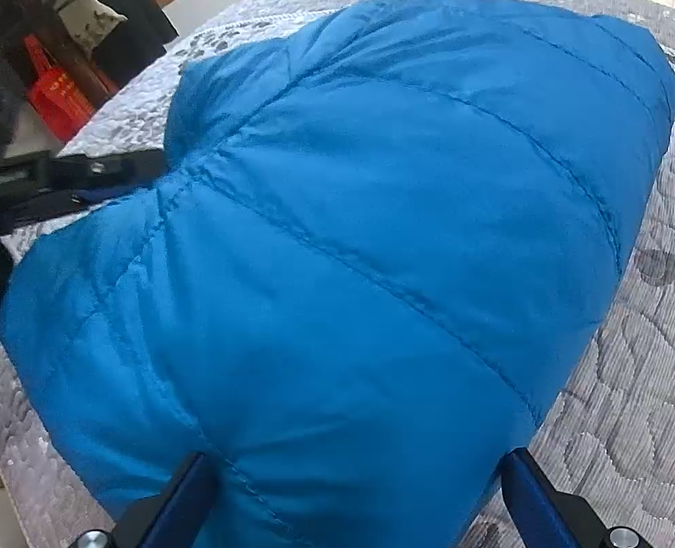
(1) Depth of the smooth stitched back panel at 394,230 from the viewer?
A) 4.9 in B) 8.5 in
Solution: A)
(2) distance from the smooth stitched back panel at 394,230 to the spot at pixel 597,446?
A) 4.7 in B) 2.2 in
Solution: A)
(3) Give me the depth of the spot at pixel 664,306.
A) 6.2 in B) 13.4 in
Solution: A)
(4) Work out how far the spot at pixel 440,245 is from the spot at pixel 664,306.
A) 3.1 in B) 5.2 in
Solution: B)
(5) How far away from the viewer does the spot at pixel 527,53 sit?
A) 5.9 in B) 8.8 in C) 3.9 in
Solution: A)
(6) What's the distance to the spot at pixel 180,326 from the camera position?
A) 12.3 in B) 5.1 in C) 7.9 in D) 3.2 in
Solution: B)
